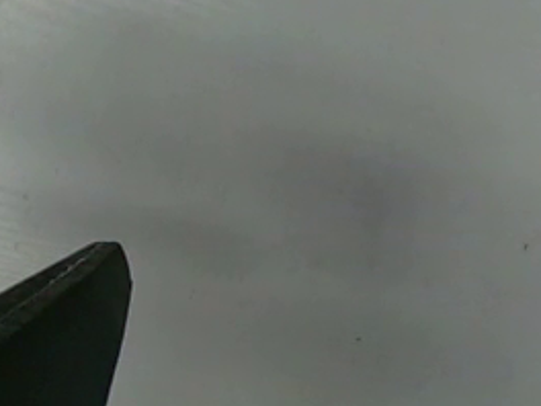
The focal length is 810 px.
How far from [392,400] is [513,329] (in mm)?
47

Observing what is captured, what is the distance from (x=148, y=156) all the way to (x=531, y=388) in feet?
0.497

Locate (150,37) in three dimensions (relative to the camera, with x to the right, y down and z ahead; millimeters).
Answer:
(-32, -45, 219)

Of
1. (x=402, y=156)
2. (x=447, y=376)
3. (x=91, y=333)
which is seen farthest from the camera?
(x=447, y=376)

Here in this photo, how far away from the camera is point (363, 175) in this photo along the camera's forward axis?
0.793 feet

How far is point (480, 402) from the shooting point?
0.269 m

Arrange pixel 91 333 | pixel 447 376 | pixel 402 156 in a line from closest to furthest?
1. pixel 91 333
2. pixel 402 156
3. pixel 447 376

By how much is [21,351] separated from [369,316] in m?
0.159

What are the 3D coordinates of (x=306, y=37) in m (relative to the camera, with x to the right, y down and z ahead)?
(0.010, -0.047, 0.228)

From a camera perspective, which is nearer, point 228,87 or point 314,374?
point 228,87

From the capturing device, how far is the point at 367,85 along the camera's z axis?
235 mm

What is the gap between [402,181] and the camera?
0.803 ft

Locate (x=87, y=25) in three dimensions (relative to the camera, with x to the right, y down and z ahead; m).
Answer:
(-0.048, -0.047, 0.215)

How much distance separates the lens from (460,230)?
253 mm

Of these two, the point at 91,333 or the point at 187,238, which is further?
the point at 187,238

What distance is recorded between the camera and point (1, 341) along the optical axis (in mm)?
102

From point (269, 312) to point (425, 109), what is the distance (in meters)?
0.077

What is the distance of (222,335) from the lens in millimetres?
244

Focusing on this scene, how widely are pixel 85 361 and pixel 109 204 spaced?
100 millimetres

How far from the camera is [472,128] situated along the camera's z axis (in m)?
0.246

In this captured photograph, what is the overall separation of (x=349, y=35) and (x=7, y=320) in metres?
0.149

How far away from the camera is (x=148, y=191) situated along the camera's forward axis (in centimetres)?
22.9
